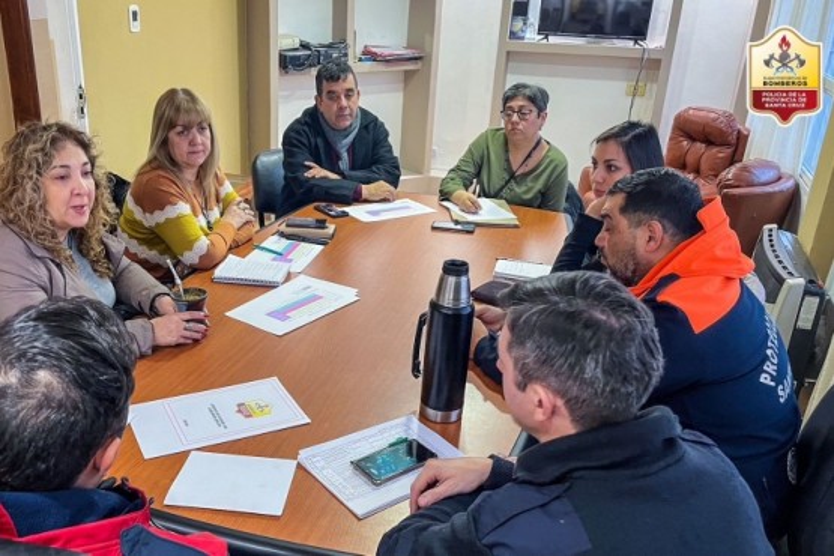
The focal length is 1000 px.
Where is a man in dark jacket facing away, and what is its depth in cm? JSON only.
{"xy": [705, 328], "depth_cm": 180.2}
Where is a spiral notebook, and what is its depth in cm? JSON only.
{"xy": [251, 272], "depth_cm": 249.6}
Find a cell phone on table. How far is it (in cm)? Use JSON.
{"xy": [392, 460], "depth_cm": 176.8}
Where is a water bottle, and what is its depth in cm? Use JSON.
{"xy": [445, 344], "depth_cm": 184.8}
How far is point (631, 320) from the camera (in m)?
1.464
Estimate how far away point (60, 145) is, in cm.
222.5
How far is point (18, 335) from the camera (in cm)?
137.0
